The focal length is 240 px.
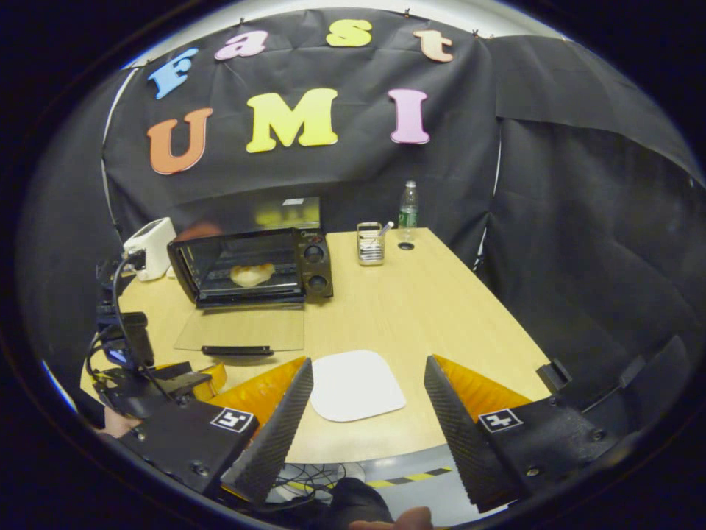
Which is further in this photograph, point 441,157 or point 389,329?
point 441,157

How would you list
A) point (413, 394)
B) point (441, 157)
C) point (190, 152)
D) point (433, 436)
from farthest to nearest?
point (441, 157) > point (190, 152) > point (413, 394) > point (433, 436)

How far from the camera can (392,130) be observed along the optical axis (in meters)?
0.79

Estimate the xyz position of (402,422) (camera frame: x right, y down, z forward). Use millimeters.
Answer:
(68, 259, 266)

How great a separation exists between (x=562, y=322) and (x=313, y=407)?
3.061 ft

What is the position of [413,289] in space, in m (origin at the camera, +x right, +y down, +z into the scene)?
(0.143, 0.066, 0.544)

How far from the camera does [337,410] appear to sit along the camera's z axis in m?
0.29

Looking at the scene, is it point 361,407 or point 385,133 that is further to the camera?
point 385,133

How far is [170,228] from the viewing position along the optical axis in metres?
0.65

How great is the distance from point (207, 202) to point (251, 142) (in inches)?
12.83

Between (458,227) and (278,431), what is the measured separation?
1.15 meters

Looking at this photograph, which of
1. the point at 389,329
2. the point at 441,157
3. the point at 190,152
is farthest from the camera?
the point at 441,157

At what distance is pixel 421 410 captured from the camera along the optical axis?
28.0 centimetres

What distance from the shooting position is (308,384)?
128 mm

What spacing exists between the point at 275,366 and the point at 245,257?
0.37 metres

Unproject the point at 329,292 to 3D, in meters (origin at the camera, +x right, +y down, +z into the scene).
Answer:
(-0.050, 0.068, 0.507)

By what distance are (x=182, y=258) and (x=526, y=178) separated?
120.9cm

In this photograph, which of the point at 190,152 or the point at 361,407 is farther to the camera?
the point at 190,152

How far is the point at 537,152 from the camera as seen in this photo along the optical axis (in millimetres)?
619

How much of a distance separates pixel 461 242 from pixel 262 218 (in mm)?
958

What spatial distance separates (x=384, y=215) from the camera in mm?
966

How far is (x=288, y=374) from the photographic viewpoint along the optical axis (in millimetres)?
118

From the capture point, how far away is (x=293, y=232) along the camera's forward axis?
0.42 m
